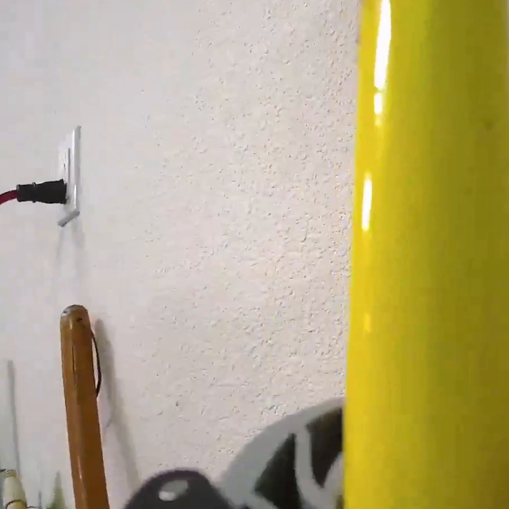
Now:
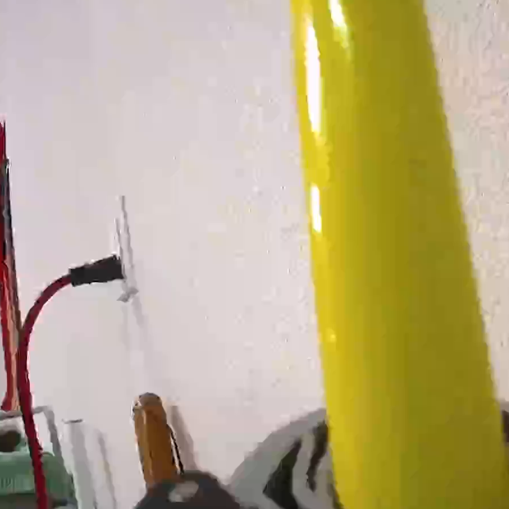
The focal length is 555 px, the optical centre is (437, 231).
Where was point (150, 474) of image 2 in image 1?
[69, 378]
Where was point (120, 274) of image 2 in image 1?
[63, 199]
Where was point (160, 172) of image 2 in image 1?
[123, 104]
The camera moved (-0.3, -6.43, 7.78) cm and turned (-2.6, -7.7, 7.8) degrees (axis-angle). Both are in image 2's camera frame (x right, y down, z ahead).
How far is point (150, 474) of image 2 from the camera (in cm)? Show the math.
In image 1: (69, 378)
Lens distortion: too large to triangulate
Depth ≈ 50.4 cm
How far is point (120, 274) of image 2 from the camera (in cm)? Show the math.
In image 1: (63, 199)
Lens distortion: too large to triangulate
Depth ≈ 62.8 cm
